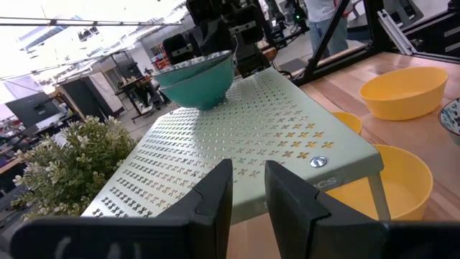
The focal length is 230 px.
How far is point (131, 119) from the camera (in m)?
3.921
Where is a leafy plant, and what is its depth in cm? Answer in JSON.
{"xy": [70, 168], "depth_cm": 31.1}
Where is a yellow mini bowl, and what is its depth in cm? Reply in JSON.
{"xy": [412, 99], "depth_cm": 33.5}
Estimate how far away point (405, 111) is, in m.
0.349
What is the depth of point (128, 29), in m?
4.064
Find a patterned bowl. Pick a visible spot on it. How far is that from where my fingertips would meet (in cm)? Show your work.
Where the fingertips would meet: pixel (253, 172), depth ≈ 11.0 cm
Patterned bowl: pixel (180, 72), depth ≈ 29.5 cm
Ahead = object depth - fingertip depth = 29.5 - 11.0 = 18.5 cm
Right of the fingertips ≈ -7.6 cm
Down from the fingertips ≈ -9.4 cm
Straight-line distance = sqrt(ahead^2 + right^2 + down^2) = sqrt(18.5^2 + (-7.6)^2 + (-9.4)^2) = 22.1 cm
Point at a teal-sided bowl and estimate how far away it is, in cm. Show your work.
Pixel: (197, 93)
Edge pixels: (176, 102), (233, 76)
Span in pixels = sqrt((233 - 176)^2 + (102 - 76)^2) = 63 px
Physical span ≈ 8.6 cm
Depth = focal length * physical span / span in pixels = 230 * 8.6 / 63 = 31.4 cm
